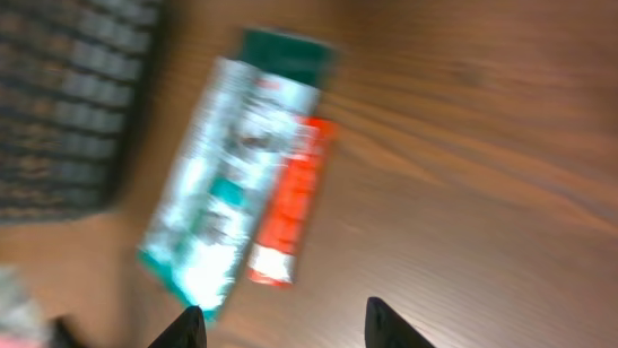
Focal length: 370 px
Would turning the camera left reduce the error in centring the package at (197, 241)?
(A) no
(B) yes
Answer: (B) yes
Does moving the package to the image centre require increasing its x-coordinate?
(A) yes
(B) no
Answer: (A) yes
